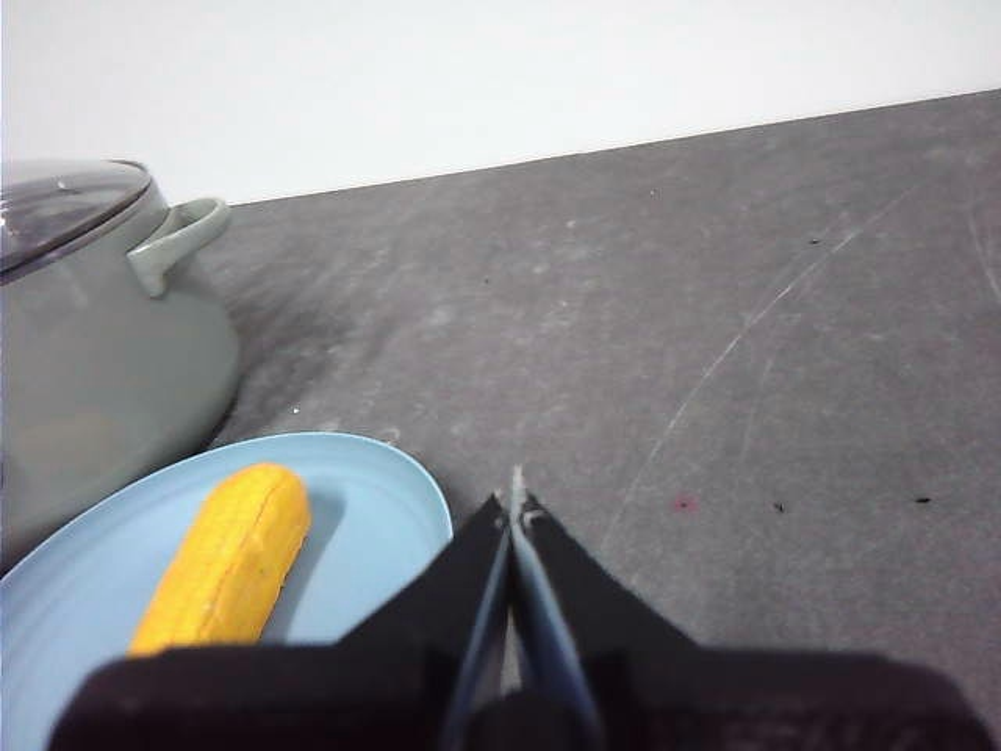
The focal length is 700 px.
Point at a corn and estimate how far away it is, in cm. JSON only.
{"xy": [229, 557], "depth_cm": 26.2}
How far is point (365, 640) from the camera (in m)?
0.08
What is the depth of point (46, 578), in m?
0.30
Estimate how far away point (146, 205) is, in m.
0.35
